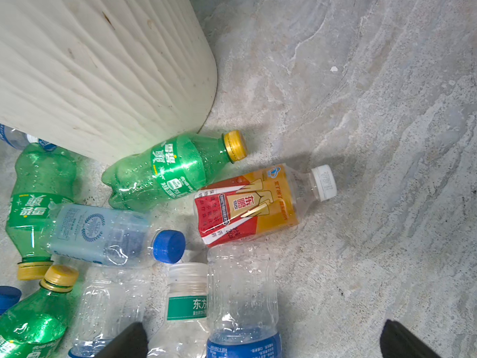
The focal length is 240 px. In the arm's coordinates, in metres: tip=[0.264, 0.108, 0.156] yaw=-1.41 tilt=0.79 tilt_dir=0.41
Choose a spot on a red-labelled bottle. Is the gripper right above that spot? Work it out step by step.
Red-labelled bottle: at (244, 207)
Going straight down, the gripper lands at: (296, 299)
Gap right in the image ≈ -0.036 m
Gap up in the image ≈ 0.075 m
Image right, in the arm's axes = (cos(yaw), sin(yaw)) = (cos(-1.41), sin(-1.41)) = (0.160, -0.987)
Image up, in the arm's axes = (-sin(yaw), cos(yaw)) = (0.987, 0.160)
Move = gap right * image right + gap up * image up = -0.036 * (0.160, -0.987) + 0.075 * (0.987, 0.160) = (0.068, 0.048) m
Target = tip + move = (0.264, 0.108) + (0.068, 0.048) = (0.332, 0.156) m
Length of the move = sqrt(0.068^2 + 0.048^2) = 0.083 m
Lined up (within 0.02 m)? 0.083 >= 0.02, so no
